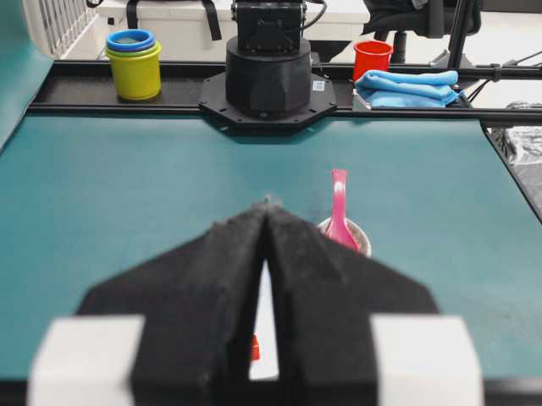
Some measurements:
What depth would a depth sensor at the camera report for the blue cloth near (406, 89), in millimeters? approximately 798 millimetres
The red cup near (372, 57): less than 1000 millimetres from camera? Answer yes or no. yes
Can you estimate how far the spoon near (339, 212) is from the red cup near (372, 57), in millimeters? approximately 394 millimetres
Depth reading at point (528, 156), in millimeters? approximately 1868 millimetres
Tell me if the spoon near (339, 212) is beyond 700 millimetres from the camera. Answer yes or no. no
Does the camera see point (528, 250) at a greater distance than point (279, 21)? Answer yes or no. no
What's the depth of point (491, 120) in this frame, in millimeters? approximately 764 millimetres
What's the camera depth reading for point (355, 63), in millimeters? approximately 862 millimetres
